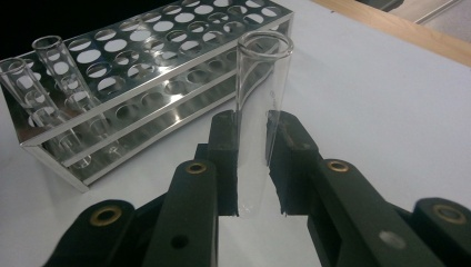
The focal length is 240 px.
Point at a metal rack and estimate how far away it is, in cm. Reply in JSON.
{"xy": [156, 60], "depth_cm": 19.1}
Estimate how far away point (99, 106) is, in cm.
16.5
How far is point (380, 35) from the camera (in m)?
0.335
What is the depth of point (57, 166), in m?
0.167
